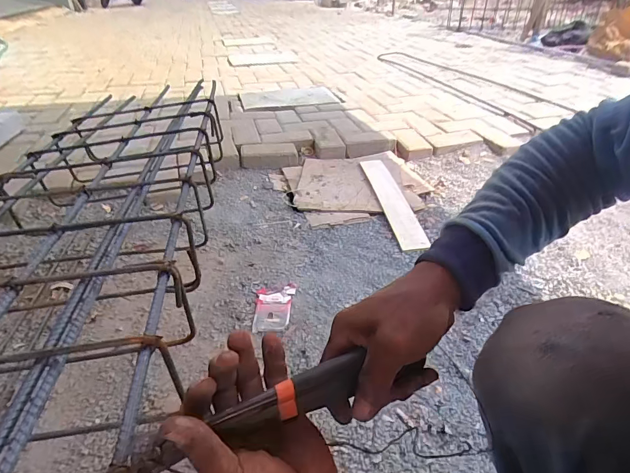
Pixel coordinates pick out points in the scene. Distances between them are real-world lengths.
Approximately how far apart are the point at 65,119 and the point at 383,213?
1372 mm

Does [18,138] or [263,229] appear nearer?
[263,229]

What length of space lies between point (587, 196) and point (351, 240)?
74.8 cm

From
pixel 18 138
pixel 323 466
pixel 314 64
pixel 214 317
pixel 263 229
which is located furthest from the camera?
pixel 314 64

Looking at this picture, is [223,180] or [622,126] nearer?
[622,126]

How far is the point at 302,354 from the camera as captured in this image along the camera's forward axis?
2.487 feet

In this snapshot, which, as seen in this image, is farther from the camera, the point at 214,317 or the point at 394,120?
the point at 394,120

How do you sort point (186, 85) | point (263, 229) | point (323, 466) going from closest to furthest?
point (323, 466)
point (263, 229)
point (186, 85)

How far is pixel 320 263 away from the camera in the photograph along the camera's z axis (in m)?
0.986

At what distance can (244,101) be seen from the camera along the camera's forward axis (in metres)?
1.990

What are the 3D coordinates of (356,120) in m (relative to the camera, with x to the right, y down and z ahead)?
(0.184, -0.513, 1.735)

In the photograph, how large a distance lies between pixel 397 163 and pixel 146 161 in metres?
0.883

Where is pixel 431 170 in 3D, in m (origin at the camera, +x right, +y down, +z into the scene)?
(0.423, -0.238, 1.424)

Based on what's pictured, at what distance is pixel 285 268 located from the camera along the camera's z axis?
0.968 meters

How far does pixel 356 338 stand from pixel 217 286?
2.203 feet

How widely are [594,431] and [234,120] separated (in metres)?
1.656

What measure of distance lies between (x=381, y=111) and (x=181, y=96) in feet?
3.507

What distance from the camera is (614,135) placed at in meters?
0.305

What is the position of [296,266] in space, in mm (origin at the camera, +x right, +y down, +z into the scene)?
(-46, 75, 972)

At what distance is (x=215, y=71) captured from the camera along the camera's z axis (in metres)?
2.525

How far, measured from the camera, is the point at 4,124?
146.4cm

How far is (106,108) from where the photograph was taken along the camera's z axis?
1.887 m

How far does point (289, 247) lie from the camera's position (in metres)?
1.042
